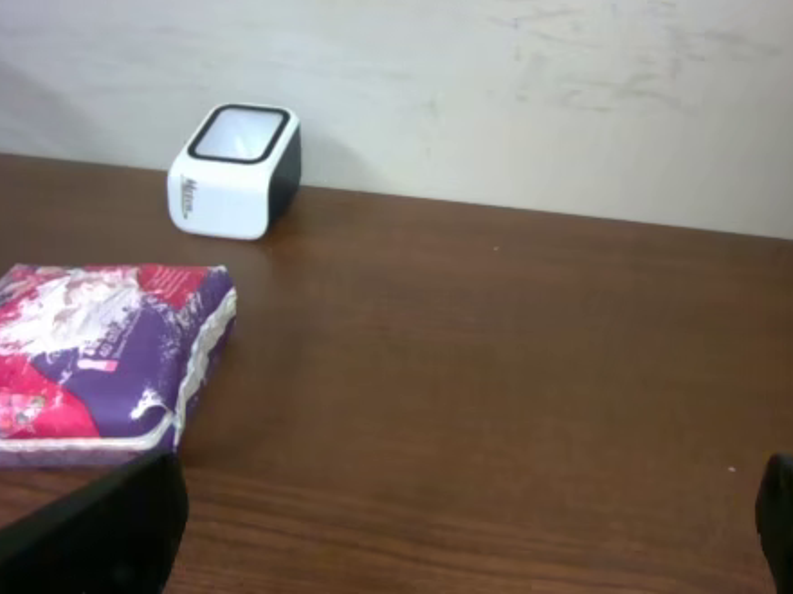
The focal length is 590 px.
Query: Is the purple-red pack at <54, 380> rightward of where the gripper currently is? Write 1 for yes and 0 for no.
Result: 0
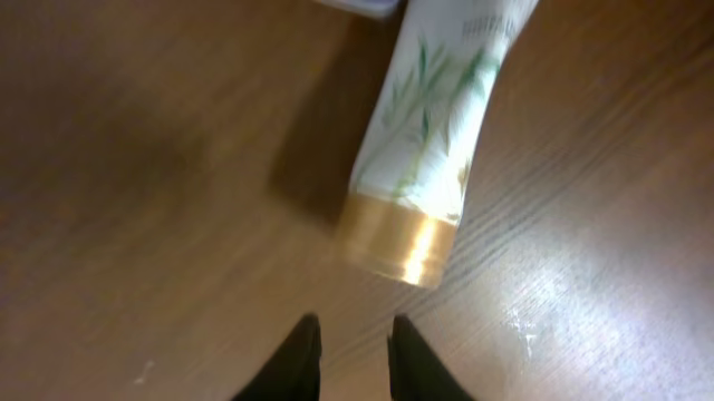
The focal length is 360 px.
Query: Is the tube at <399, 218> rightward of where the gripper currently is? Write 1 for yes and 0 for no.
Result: 1
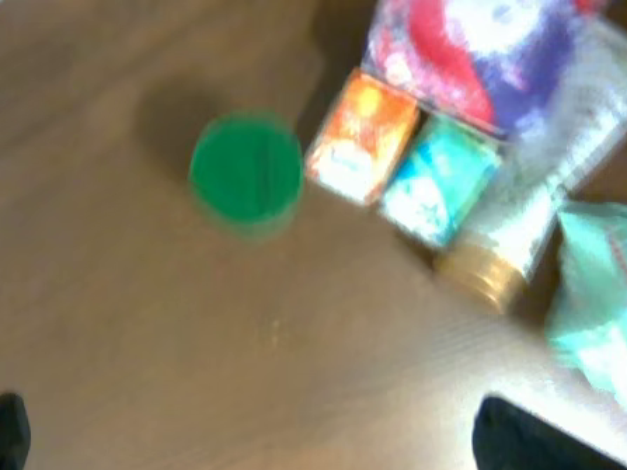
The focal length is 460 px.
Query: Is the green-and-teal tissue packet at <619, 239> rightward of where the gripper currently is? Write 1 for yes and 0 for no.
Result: 1
